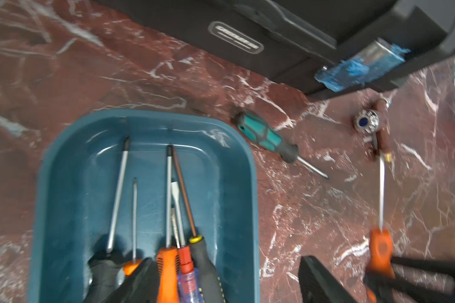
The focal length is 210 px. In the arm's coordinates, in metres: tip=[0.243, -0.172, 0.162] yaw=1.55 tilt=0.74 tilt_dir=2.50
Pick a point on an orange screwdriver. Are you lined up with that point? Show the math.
Orange screwdriver: at (379, 251)
Where the gripper would land, going straight down: (163, 212)
Offset right in the picture ≈ 0.175 m
Offset up in the picture ≈ -0.031 m
Picture right, in the arm's axes = (cos(yaw), sin(yaw)) = (cos(1.55), sin(1.55)) = (0.021, 1.000)
Picture up, in the arm's axes = (-sin(yaw), cos(yaw)) = (-1.000, 0.021)
Move = offset right × picture right + offset up × picture up = 0.175 × (0.021, 1.000) + (-0.031) × (-1.000, 0.021) = (0.035, 0.174) m
Goal = tip + move = (0.243, -0.172) + (0.035, 0.174) = (0.278, 0.002) m
Distance to move = √(0.035² + 0.174²) = 0.177 m
Lined up (within 0.02 m)? 0.177 ≥ 0.02, so no
